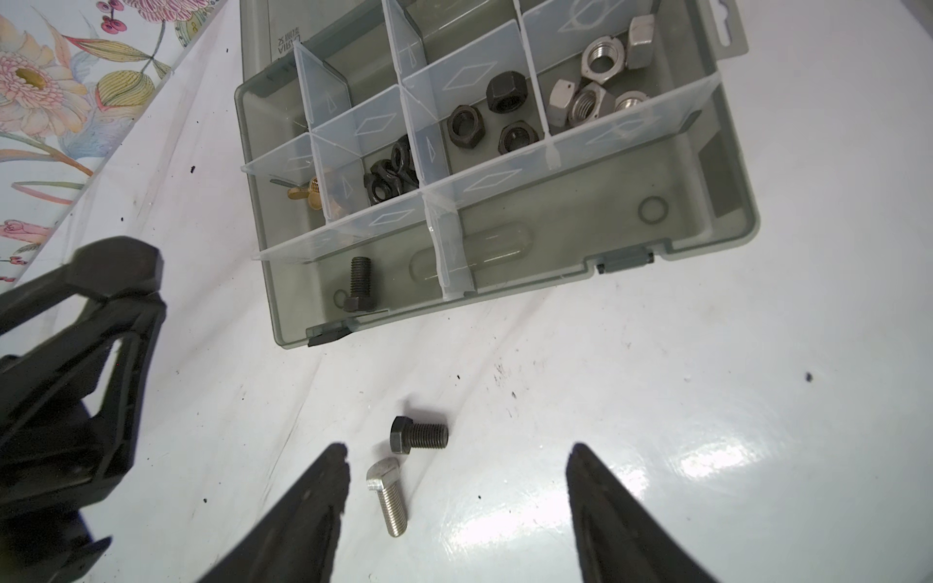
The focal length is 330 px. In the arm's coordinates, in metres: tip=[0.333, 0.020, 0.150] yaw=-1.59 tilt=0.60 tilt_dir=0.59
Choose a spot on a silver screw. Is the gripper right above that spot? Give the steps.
Silver screw: at (388, 497)
Spot straight below the gripper: (532, 362)
Error right in the picture ≈ -0.107 m
Error up in the picture ≈ -0.103 m
Picture right, in the arm's axes = (cos(yaw), sin(yaw)) = (cos(-1.59), sin(-1.59)) = (-0.019, -1.000)
Picture up, in the arm's axes = (-sin(yaw), cos(yaw)) = (1.000, -0.019)
Move = error right × picture right + error up × picture up = -0.107 × (-0.019, -1.000) + (-0.103) × (1.000, -0.019) = (-0.101, 0.109) m
Target = tip + move = (0.333, 0.020) + (-0.101, 0.109) = (0.232, 0.129) m
Distance to move = √((-0.101)² + 0.109²) = 0.149 m
Lined up (within 0.02 m)? 0.149 ≥ 0.02, so no
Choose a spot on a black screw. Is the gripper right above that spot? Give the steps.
Black screw: at (359, 283)
Spot straight below the gripper: (532, 362)
Error right in the picture ≈ -0.128 m
Error up in the picture ≈ 0.051 m
Picture right, in the arm's axes = (cos(yaw), sin(yaw)) = (cos(-1.59), sin(-1.59)) = (-0.019, -1.000)
Picture up, in the arm's axes = (-sin(yaw), cos(yaw)) = (1.000, -0.019)
Move = error right × picture right + error up × picture up = -0.128 × (-0.019, -1.000) + 0.051 × (1.000, -0.019) = (0.053, 0.127) m
Target = tip + move = (0.333, 0.020) + (0.053, 0.127) = (0.386, 0.147) m
Distance to move = √(0.053² + 0.127²) = 0.138 m
Lined up (within 0.02 m)? 0.138 ≥ 0.02, so no
